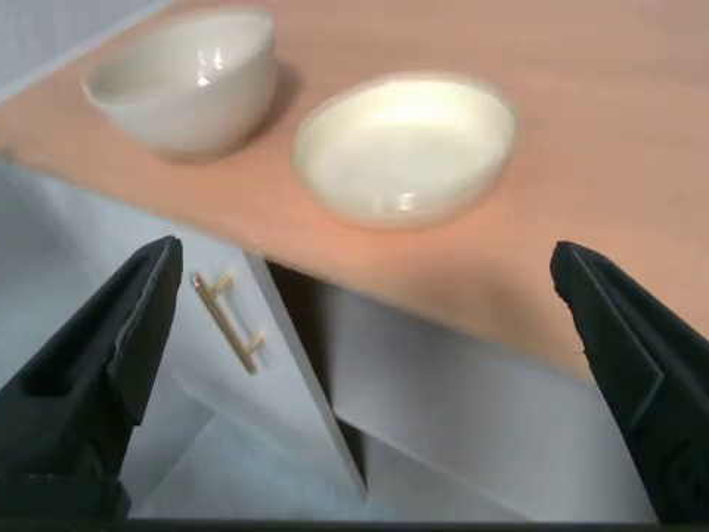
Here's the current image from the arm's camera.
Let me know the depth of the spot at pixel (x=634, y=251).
22.2 cm

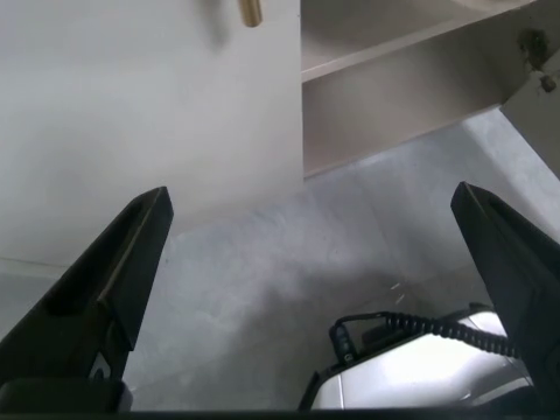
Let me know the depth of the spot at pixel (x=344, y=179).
72.2 cm

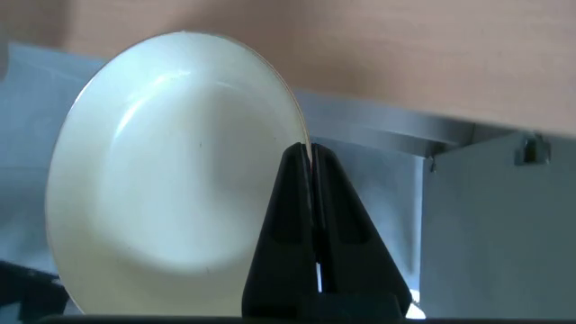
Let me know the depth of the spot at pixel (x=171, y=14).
22.7 cm

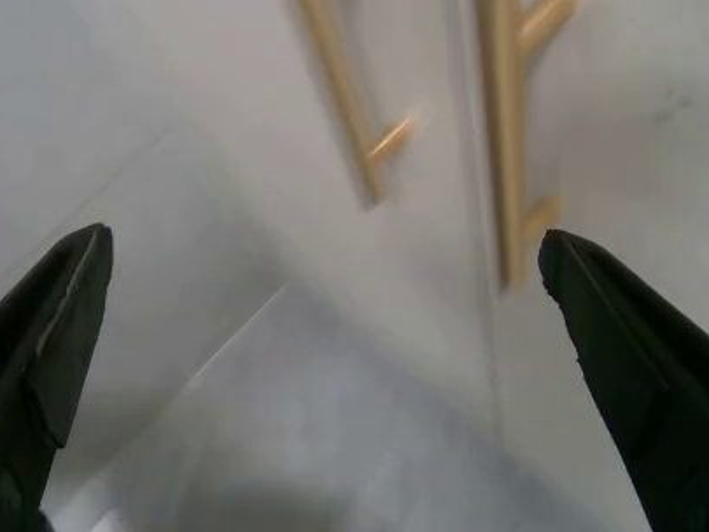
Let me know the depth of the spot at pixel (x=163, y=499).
79.4 cm

